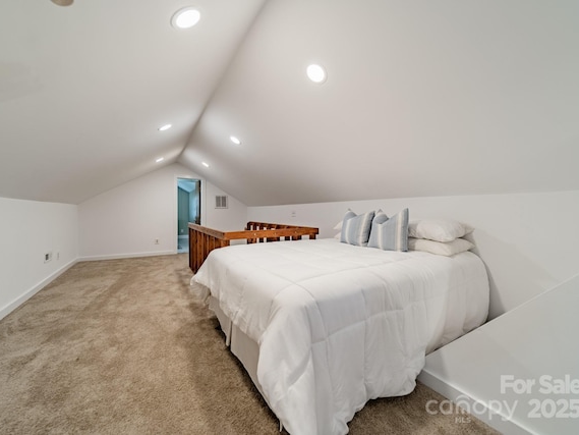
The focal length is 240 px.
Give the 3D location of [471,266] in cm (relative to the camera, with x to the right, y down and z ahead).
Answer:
(140, 38, 193)

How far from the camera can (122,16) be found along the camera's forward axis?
1.18 metres

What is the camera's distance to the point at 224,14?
5.08ft

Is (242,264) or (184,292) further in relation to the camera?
(184,292)

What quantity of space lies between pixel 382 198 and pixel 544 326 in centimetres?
181

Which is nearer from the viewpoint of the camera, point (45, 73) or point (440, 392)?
point (45, 73)

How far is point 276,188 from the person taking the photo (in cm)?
437

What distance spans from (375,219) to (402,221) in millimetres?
290

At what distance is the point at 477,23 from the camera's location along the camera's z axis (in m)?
1.20

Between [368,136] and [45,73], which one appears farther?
[368,136]

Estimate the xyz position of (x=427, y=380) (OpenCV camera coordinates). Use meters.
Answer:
(0.82, 0.97, 1.48)

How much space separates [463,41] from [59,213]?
532 centimetres

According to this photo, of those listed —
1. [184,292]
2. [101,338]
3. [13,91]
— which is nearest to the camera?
[13,91]

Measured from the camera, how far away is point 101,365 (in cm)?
155

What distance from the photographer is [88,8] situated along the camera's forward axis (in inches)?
40.5

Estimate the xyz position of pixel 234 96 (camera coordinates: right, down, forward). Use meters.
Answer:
(-0.62, -1.35, 2.68)

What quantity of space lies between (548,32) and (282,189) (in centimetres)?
341

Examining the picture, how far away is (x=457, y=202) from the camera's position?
2266 mm

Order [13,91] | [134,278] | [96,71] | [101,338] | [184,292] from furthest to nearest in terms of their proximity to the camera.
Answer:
[134,278] → [184,292] → [101,338] → [96,71] → [13,91]

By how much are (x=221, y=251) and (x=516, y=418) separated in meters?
1.98

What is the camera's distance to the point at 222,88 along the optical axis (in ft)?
8.70

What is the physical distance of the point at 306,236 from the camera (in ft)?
12.8

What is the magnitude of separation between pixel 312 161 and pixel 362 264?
1.75m
